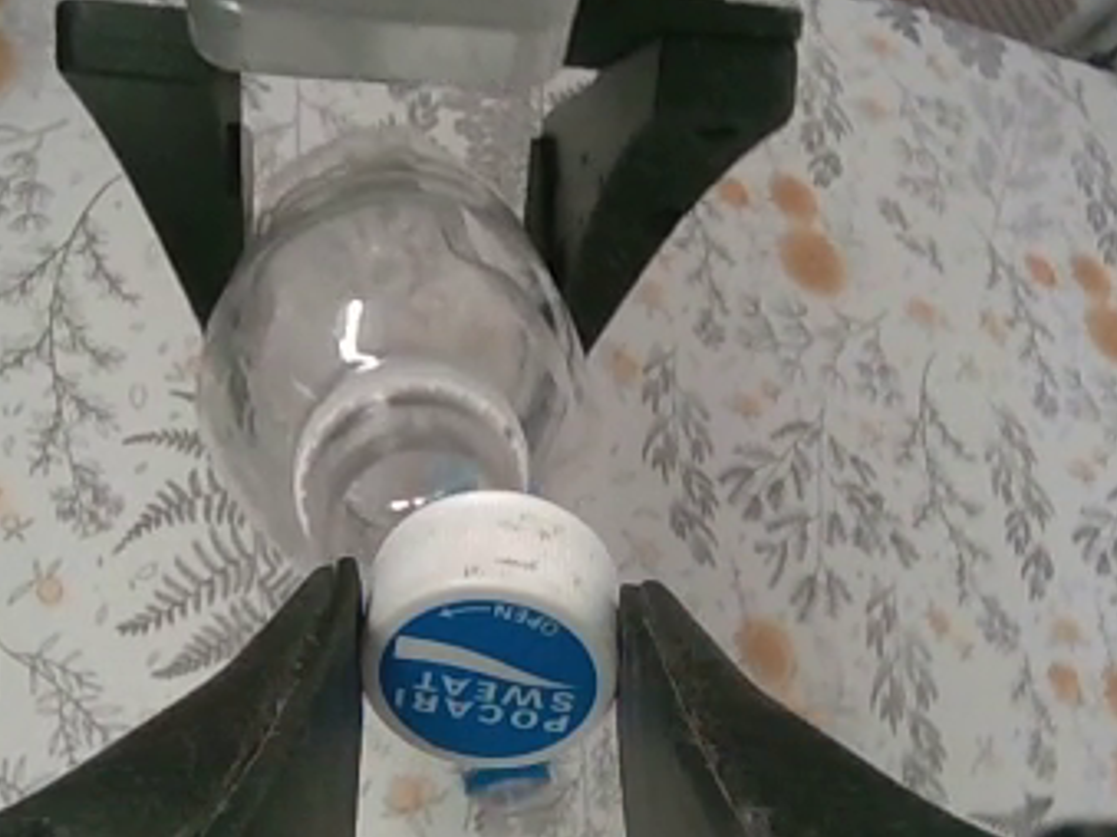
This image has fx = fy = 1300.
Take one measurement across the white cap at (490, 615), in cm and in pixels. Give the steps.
True size ~ 3.2 cm
Edges: (485, 766), (495, 493)
Size in pixels = sqrt((495 - 485)**2 + (766 - 493)**2) = 273 px
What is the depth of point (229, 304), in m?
0.206
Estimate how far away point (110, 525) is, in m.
0.460
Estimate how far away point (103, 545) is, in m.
0.456
